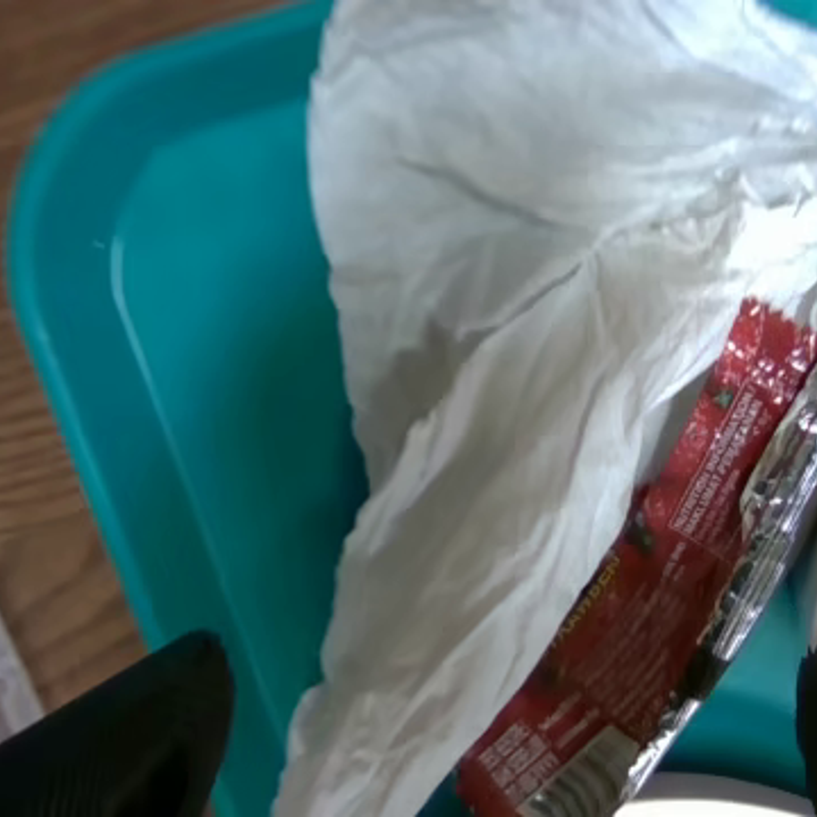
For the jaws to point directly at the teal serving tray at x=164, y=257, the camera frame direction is up.
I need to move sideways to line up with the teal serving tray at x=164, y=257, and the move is 8 centimetres left.
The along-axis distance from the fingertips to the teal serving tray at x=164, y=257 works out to 10 centimetres.
